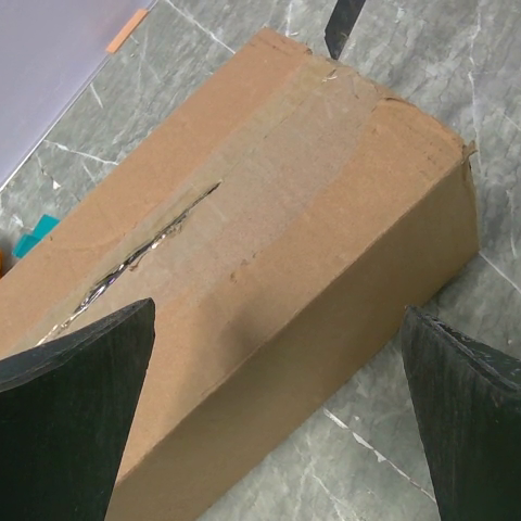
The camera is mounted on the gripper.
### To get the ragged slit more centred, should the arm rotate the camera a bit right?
no

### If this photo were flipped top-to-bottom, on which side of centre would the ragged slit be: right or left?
left

